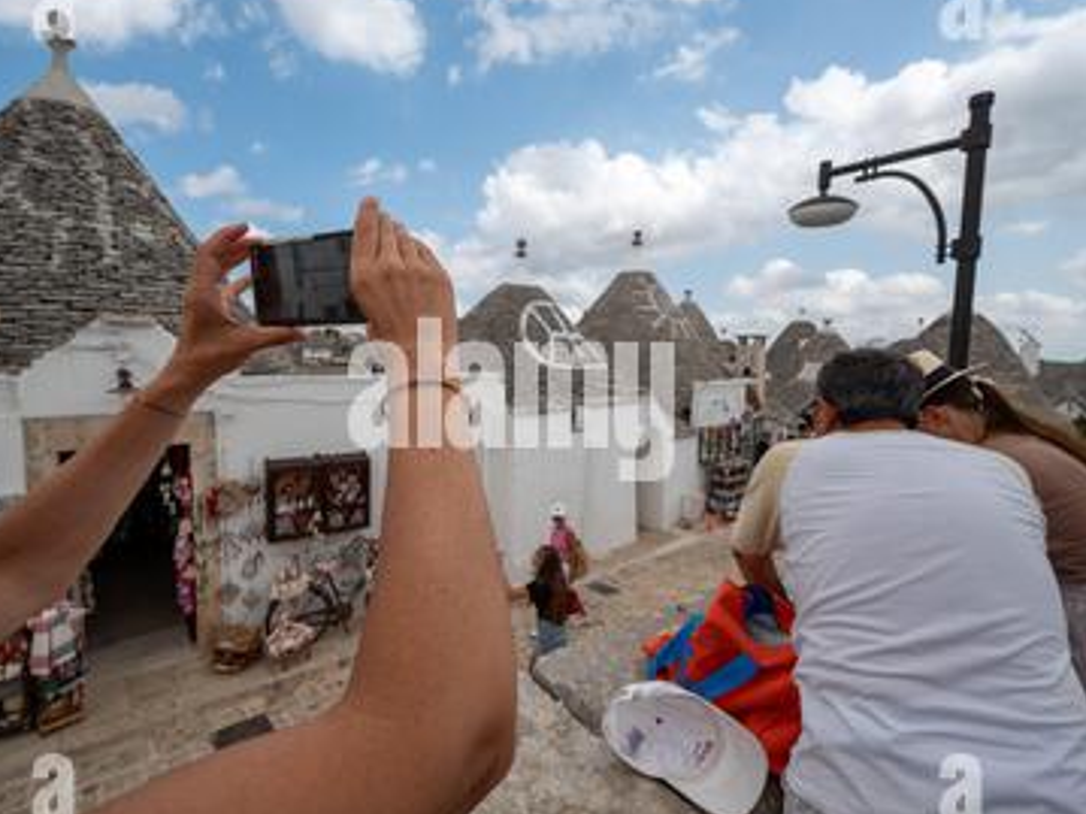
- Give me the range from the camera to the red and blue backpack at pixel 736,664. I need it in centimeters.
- 111.5 centimeters
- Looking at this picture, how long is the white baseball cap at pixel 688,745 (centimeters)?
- 26.8 centimeters
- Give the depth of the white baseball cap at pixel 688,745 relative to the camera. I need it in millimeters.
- 1029 millimeters
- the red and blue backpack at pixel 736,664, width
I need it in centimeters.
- 26.8 centimeters
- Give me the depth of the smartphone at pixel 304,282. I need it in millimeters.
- 835 millimeters
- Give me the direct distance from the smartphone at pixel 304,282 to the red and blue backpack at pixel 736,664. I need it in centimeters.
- 90.5 centimeters
